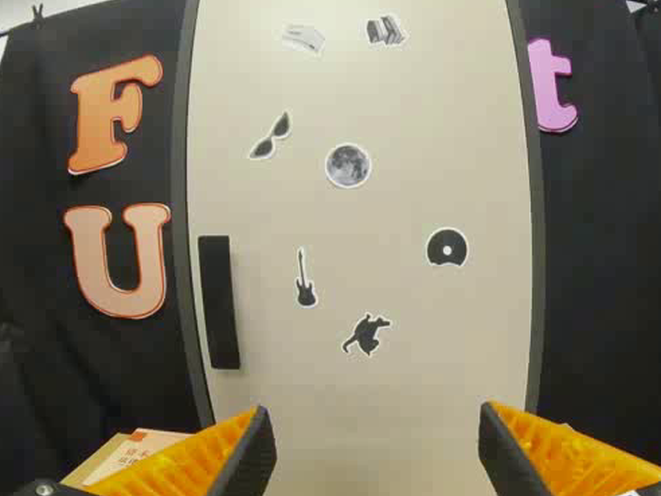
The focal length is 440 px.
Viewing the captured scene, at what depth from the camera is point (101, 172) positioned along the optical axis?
877 millimetres

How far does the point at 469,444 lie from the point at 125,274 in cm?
78.2

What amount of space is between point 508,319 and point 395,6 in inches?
15.36

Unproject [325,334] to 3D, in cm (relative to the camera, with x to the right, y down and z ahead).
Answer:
(-0.5, 9.3, 40.8)

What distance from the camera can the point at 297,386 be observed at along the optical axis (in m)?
0.411

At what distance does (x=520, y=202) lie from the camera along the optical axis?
411 mm

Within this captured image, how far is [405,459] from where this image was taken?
42.1cm

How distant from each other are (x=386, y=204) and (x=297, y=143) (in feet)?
0.345

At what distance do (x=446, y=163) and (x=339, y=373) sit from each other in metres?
0.254

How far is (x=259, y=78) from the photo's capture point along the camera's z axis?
15.27 inches

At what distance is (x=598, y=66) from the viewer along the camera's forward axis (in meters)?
0.838

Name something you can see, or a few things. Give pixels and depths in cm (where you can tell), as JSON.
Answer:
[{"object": "box", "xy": [129, 453]}, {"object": "closed cabinet door", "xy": [358, 266], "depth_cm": 40.5}]

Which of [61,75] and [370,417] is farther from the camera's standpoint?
[61,75]

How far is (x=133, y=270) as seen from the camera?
0.894 m

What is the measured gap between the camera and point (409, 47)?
393 mm

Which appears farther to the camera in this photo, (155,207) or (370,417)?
(155,207)

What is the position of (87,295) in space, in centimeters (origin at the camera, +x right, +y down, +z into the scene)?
(-55.5, 12.7, 89.5)

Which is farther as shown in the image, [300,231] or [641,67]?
[641,67]
